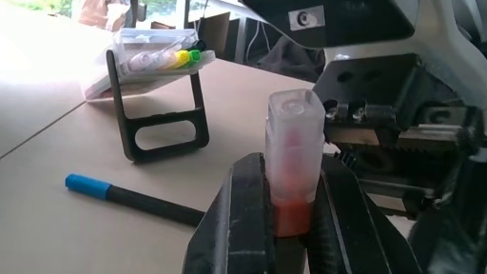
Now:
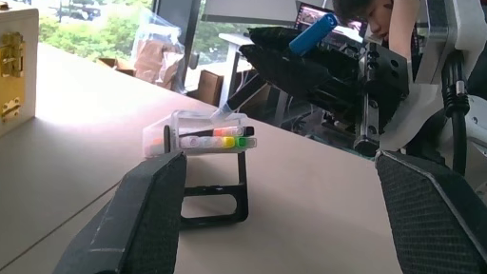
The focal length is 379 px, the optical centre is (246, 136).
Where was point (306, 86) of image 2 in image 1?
moved
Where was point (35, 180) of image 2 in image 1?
out of view
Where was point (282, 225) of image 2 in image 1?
[245, 148]
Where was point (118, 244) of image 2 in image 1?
on the gripper
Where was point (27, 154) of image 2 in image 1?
out of view
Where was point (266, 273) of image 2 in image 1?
hidden
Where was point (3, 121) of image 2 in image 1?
out of view
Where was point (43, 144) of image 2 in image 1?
out of view
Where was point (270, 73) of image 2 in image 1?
moved
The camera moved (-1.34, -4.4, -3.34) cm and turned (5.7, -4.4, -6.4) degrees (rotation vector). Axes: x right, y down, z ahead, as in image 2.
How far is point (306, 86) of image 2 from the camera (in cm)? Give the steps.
Match in image 1: it moved, so can't triangulate
Estimated depth: about 23.9 cm
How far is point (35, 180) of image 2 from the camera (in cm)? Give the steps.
Match in image 1: out of view, so can't triangulate
Estimated depth: about 35.2 cm
